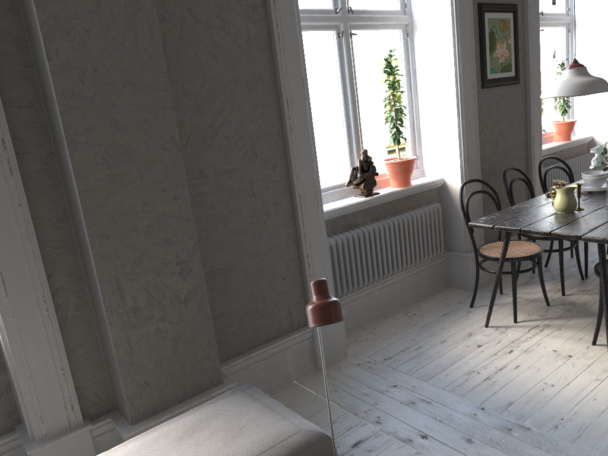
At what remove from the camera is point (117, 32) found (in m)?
2.13

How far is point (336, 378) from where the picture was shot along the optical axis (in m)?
3.10

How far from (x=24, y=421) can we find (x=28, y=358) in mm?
300

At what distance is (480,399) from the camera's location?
2.73 m

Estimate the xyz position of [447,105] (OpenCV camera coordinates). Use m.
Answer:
(0.90, -0.91, 3.92)

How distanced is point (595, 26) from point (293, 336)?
4.56 metres

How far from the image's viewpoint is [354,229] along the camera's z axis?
141 inches

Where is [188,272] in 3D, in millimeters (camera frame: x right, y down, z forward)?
(-641, 205, 2438)

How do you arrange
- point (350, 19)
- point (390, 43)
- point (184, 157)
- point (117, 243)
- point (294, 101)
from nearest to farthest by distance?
point (117, 243)
point (184, 157)
point (294, 101)
point (350, 19)
point (390, 43)

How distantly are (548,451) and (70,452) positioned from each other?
82.6 inches

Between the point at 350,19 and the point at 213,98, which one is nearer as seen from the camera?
the point at 213,98

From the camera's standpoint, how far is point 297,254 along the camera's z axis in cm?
308

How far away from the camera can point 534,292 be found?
13.1ft

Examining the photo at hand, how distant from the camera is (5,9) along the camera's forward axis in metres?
2.05

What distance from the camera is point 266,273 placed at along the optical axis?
9.70 ft

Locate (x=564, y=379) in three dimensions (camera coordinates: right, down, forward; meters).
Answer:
(1.27, 0.81, 2.81)

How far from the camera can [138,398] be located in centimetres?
235

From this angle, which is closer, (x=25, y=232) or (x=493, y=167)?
(x=25, y=232)

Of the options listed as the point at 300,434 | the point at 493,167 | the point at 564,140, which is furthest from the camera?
the point at 564,140

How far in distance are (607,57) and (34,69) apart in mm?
5240

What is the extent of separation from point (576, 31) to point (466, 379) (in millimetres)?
4272

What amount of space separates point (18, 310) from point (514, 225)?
2629 mm

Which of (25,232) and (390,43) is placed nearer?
(25,232)
